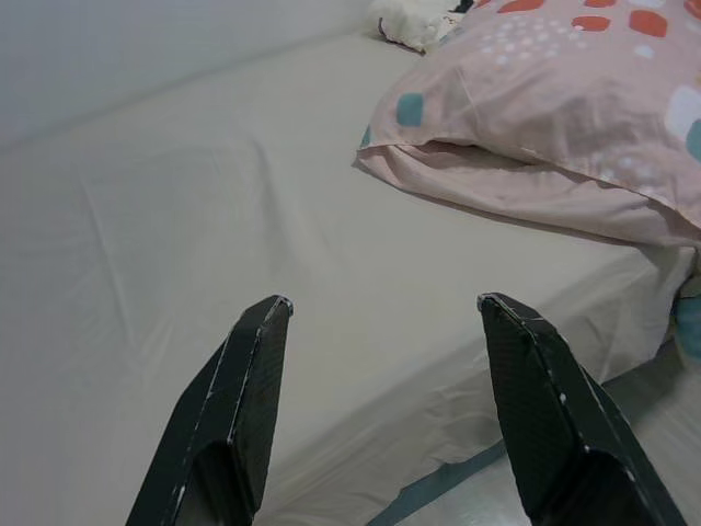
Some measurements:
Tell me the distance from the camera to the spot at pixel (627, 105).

464 millimetres

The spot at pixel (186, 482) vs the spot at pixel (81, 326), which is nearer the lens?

the spot at pixel (186, 482)

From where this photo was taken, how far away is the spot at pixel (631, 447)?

65 millimetres

